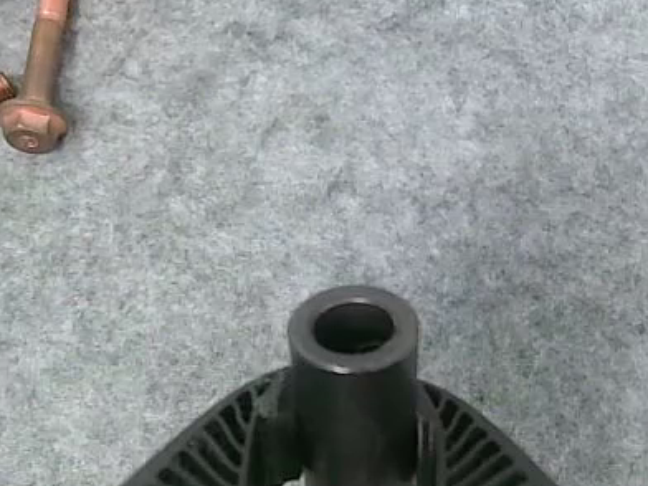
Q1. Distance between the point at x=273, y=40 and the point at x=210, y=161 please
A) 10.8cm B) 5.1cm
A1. B) 5.1cm

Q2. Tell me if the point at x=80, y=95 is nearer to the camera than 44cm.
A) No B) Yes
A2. B) Yes

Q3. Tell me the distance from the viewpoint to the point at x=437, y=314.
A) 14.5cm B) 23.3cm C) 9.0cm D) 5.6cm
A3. B) 23.3cm

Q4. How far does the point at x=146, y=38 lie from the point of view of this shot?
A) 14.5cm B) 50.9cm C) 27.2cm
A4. C) 27.2cm

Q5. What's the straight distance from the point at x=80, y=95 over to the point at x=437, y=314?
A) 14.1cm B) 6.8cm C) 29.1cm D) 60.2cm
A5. A) 14.1cm

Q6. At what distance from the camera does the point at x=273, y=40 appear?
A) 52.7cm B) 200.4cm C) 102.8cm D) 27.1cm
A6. D) 27.1cm

